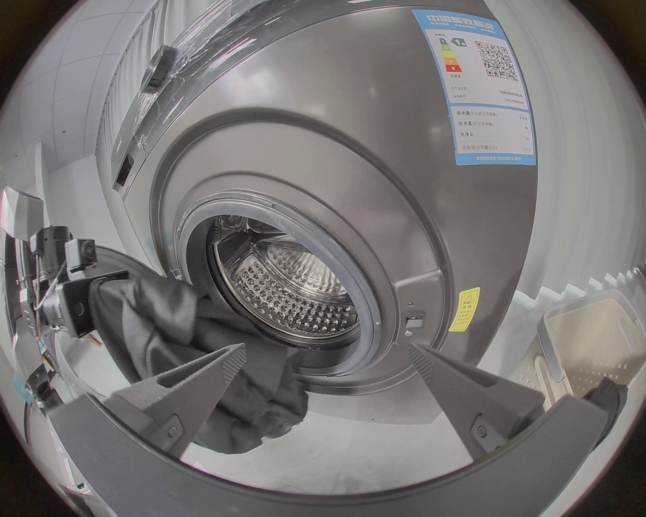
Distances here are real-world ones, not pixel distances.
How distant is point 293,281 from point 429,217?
0.486 metres

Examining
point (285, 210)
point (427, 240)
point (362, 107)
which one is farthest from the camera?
point (285, 210)

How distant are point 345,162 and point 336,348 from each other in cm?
30.2

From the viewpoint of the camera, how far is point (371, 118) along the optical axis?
0.084 meters

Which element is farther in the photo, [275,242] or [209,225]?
[275,242]

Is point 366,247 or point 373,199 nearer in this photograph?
point 373,199

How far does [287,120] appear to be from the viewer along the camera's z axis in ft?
0.325

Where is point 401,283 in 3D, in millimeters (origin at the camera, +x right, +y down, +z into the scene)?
(68, 22, 143)

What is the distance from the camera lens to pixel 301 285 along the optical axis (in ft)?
1.778

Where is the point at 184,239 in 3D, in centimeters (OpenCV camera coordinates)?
(-19.1, -2.6, 20.0)

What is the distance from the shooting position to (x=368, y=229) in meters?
0.128

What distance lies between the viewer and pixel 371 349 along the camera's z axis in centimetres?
19.2

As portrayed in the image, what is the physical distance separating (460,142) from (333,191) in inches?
3.52

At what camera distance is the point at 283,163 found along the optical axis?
0.396ft

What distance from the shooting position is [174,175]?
0.155 meters

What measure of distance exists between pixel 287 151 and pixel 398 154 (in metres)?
0.077

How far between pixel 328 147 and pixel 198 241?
23.4 cm

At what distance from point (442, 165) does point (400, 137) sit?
30mm

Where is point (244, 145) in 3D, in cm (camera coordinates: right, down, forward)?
(-6.4, -9.2, 11.9)

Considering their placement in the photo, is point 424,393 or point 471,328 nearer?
point 471,328

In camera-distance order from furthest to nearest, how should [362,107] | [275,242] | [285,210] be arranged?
[275,242]
[285,210]
[362,107]

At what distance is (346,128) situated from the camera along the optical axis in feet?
0.302

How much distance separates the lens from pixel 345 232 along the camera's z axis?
0.447 feet
